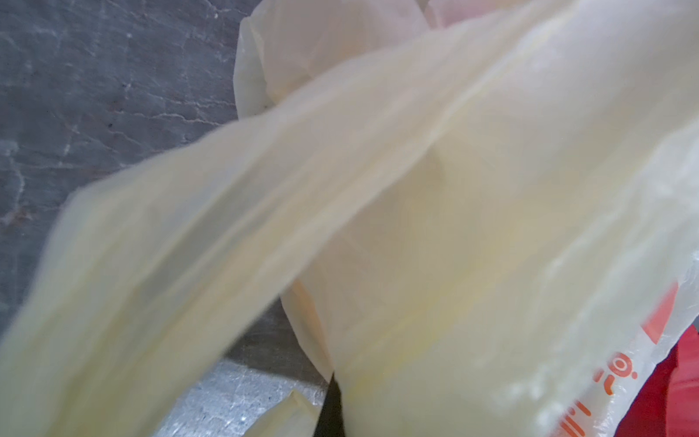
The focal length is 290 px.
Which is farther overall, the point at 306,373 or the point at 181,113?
the point at 306,373

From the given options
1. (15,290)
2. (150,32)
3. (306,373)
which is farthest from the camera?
(306,373)

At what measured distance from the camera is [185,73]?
0.129 m

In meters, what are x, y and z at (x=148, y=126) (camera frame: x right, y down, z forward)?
(-0.083, -0.036, 0.122)

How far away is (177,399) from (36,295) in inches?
2.37

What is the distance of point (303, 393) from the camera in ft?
0.483

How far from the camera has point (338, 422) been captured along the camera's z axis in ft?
0.226

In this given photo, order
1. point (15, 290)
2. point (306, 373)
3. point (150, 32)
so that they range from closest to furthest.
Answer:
point (15, 290), point (150, 32), point (306, 373)

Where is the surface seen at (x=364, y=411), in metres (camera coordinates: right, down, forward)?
(0.004, 0.042, 0.070)

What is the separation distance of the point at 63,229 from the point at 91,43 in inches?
2.67

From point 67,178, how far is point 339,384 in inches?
4.70

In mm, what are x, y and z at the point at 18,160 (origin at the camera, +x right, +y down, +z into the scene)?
(-115, -19, 104)

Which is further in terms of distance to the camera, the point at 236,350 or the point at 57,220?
the point at 236,350

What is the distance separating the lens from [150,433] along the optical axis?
0.387ft

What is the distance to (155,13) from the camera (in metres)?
0.125

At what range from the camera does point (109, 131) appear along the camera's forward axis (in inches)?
4.58

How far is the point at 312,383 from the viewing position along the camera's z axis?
150 mm

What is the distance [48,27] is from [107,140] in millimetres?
42

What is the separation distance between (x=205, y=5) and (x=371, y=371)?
0.519 ft

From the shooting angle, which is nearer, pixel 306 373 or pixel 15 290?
pixel 15 290

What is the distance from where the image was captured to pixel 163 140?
0.124m

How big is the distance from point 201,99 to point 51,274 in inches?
3.22

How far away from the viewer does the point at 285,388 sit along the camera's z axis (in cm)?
14.4
